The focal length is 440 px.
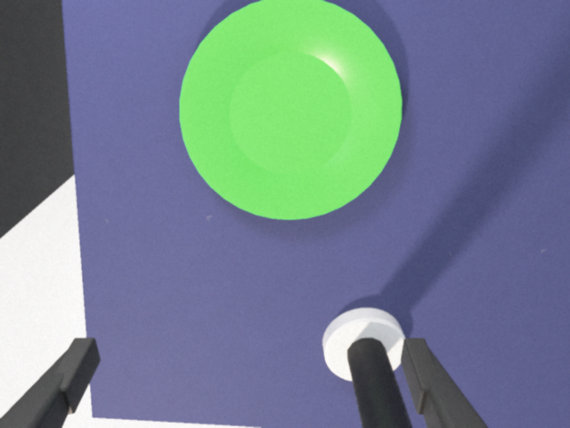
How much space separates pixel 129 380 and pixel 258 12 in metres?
0.42

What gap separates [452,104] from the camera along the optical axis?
1.275ft

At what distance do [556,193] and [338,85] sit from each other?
24.3 cm

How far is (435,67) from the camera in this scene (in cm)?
37.4

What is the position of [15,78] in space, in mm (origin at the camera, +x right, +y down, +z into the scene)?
(-536, -270, 876)

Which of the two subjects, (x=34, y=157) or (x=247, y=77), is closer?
(x=247, y=77)

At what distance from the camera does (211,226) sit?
0.43 meters

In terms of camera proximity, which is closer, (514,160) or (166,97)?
(166,97)

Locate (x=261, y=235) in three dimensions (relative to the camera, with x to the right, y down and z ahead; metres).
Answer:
(-0.023, 0.022, 0.436)

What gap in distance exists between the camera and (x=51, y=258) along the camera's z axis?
4.686 feet

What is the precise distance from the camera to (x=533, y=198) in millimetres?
430

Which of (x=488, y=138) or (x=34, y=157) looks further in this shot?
(x=34, y=157)

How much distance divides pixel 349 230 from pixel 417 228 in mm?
68

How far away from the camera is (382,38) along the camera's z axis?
0.36m

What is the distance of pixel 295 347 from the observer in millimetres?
497

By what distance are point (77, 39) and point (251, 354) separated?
1.169ft

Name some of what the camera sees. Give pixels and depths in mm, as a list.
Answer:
- plate (290, 108): 380 mm

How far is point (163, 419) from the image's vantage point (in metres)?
0.54
